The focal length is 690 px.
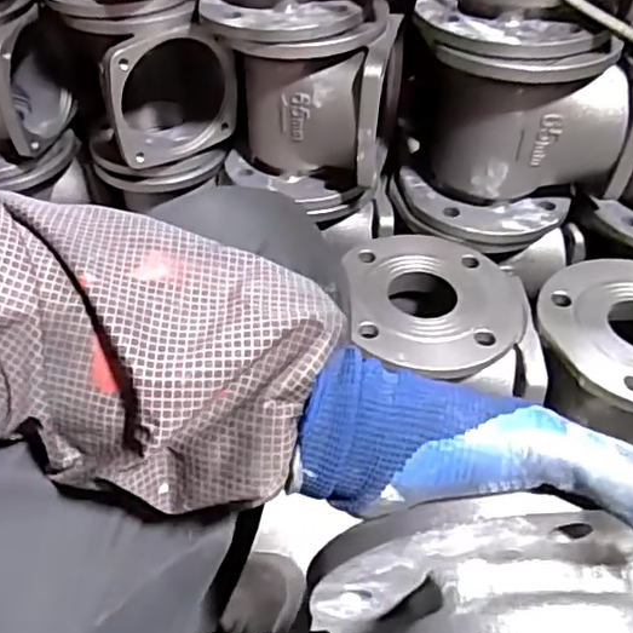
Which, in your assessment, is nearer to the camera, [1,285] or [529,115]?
[1,285]

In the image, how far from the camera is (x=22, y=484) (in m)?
0.296

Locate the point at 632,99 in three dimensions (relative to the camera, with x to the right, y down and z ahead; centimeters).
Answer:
(28.3, -19.7, 64.1)

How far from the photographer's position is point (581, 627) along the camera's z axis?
287mm

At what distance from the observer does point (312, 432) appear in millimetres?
274

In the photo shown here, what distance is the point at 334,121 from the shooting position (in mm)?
684

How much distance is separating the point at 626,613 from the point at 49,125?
79.6 cm

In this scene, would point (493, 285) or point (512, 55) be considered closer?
point (512, 55)

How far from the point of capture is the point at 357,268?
2.328ft

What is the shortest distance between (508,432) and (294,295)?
9.4 cm

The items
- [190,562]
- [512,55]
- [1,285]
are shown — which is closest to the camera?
[1,285]

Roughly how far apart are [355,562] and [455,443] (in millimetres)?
77

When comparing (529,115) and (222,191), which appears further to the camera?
(529,115)

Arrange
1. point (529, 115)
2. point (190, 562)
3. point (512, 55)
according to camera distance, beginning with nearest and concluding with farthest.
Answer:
point (190, 562) < point (512, 55) < point (529, 115)

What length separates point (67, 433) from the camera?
0.921ft

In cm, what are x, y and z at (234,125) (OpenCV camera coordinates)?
(-10.1, -23.6, 82.1)

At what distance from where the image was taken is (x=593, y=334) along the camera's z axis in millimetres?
637

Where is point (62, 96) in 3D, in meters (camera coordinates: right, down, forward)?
(-0.322, -0.278, 0.816)

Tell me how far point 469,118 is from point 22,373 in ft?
1.787

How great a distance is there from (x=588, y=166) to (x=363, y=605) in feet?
1.670

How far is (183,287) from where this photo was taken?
0.277m

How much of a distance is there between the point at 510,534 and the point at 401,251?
454 millimetres

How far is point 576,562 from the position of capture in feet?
1.040
